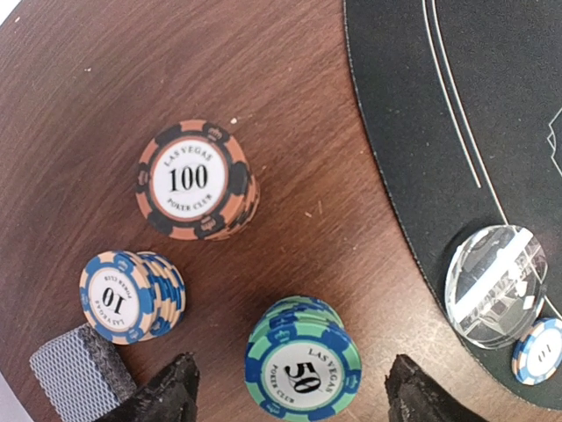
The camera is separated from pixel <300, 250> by 12.9 cm.
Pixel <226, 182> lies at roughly 9.1 cm from the camera.
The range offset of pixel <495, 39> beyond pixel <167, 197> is 3.1 cm.
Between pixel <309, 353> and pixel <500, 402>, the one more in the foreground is pixel <309, 353>.
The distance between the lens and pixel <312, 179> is 13.0 cm.
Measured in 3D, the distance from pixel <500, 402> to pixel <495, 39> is 21.3 cm.
